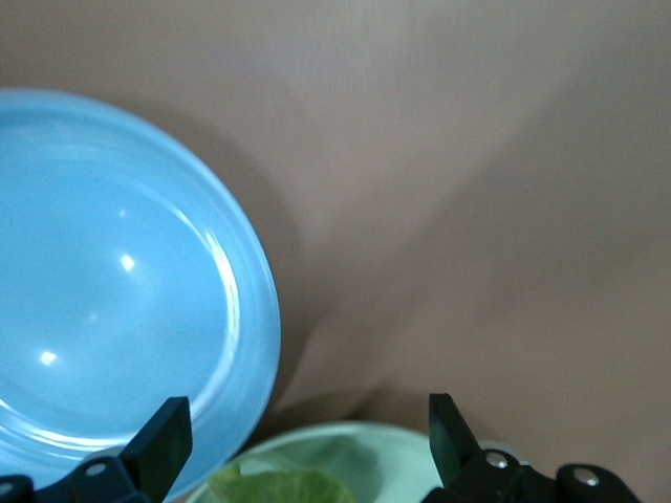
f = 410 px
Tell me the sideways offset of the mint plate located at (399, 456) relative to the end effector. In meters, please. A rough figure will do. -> Right by 0.04 m.
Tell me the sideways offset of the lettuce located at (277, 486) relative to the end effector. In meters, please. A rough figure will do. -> Left by 0.02 m.
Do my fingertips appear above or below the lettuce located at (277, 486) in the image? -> Above.
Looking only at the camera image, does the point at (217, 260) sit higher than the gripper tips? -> Yes.
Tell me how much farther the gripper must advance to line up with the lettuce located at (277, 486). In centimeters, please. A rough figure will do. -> ~3 cm.
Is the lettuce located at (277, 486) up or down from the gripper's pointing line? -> Down.
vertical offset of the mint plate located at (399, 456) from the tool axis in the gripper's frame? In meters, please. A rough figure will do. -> Down by 0.06 m.
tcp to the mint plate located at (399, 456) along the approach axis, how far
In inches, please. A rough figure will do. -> ~2 in.
